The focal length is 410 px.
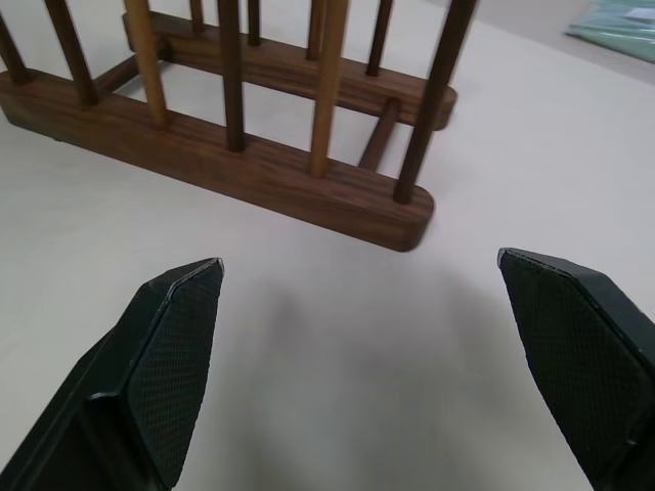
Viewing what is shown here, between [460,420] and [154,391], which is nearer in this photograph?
[154,391]

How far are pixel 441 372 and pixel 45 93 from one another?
0.213m

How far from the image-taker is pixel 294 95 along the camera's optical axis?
0.813 feet

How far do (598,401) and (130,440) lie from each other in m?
0.075

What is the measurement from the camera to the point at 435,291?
0.151 metres

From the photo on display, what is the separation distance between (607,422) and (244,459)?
0.085 metres

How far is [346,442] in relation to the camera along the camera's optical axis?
11.5 centimetres

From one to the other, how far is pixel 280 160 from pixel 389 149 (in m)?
0.073

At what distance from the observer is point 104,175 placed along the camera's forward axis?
180 mm

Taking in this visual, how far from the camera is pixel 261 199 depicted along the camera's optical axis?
6.80 inches

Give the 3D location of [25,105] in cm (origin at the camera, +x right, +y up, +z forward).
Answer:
(-13.9, 6.5, 18.7)

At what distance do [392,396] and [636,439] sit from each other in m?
0.072

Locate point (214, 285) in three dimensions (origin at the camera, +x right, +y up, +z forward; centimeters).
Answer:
(-2.5, -1.0, 9.6)

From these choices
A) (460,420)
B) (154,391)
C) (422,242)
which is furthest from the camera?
(422,242)

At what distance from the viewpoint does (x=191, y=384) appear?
0.258 ft

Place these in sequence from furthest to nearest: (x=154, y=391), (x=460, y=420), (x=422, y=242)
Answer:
(x=422, y=242) > (x=460, y=420) > (x=154, y=391)

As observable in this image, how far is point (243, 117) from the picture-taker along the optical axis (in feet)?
0.538

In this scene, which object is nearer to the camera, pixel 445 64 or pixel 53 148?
pixel 445 64

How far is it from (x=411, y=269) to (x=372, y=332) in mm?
34

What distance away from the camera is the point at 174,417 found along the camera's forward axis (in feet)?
0.230

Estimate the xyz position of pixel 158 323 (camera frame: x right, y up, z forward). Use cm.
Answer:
(-2.7, -1.3, 6.7)

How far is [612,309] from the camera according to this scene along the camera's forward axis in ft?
0.219

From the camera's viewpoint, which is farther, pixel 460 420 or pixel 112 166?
pixel 112 166
